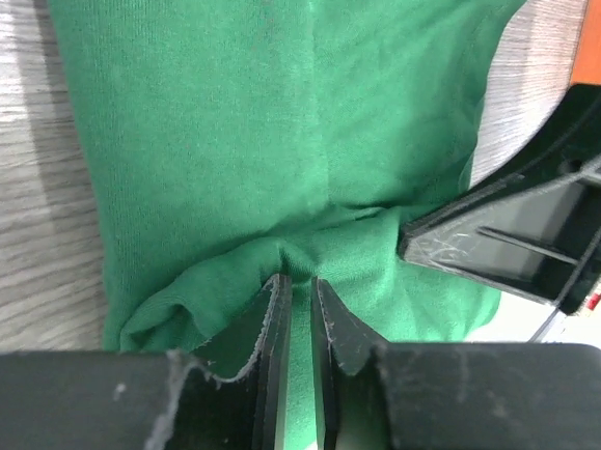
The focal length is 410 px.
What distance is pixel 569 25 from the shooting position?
340 mm

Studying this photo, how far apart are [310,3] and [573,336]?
75.0cm

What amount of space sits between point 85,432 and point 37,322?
0.101 metres

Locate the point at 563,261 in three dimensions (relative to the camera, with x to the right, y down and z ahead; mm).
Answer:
(123, 17, 186)

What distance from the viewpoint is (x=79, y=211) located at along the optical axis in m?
0.114

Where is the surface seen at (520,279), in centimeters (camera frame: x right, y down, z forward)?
(11.0, 2.7, 19.9)

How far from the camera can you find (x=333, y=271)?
16.3 cm

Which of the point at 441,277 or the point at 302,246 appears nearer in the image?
the point at 302,246

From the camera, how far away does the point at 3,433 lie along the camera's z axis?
30mm

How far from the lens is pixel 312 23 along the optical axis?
148 millimetres

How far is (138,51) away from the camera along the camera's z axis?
4.23 inches

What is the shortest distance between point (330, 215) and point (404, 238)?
0.038 meters

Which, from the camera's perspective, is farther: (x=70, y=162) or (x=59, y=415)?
(x=70, y=162)

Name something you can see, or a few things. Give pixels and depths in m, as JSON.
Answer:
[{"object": "cloth", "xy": [287, 120], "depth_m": 0.149}]

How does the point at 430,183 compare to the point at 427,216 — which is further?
the point at 430,183

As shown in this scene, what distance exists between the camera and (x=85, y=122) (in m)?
0.105

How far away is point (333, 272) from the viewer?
0.163 metres

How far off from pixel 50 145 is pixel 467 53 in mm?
211
